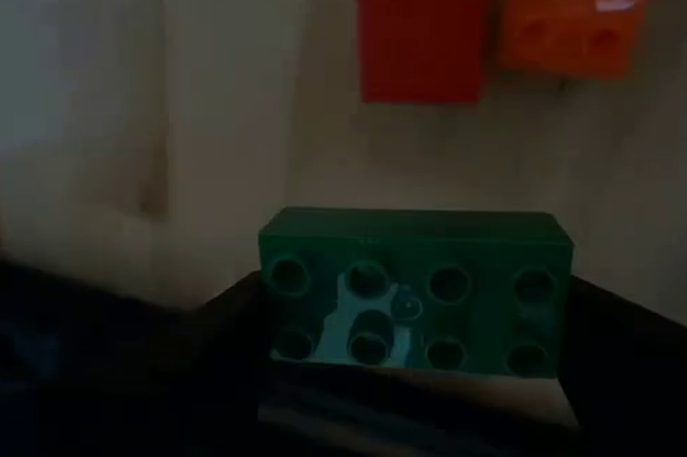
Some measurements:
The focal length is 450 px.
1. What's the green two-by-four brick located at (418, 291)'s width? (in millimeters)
32 millimeters.
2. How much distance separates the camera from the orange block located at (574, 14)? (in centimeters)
10.6 centimeters.
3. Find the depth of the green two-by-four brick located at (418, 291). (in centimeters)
8.7 centimeters.
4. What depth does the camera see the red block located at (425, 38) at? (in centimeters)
11.0 centimeters.
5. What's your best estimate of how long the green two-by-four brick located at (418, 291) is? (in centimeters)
5.9 centimeters.
